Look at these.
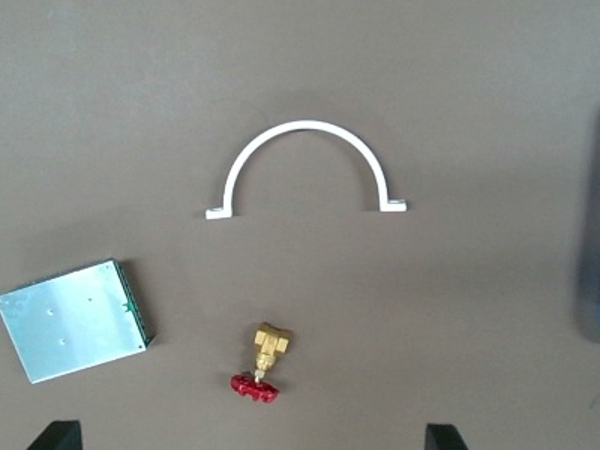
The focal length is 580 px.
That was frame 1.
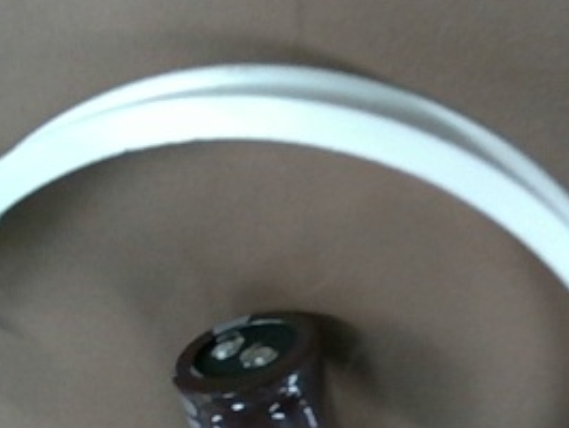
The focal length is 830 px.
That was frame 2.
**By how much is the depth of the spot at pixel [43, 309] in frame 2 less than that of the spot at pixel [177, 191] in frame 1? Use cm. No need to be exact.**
41

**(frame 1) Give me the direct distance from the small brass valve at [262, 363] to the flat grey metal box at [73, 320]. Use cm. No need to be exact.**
20

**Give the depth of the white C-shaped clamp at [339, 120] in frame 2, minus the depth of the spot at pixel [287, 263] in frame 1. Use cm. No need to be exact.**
-48

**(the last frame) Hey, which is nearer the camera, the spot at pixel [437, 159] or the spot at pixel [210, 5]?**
spot at pixel [437, 159]

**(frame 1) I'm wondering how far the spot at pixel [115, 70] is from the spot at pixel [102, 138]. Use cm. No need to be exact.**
7

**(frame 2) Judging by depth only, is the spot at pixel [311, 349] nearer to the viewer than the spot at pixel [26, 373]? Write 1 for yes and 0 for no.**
1

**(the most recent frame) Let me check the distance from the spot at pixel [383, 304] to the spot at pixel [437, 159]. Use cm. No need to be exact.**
5

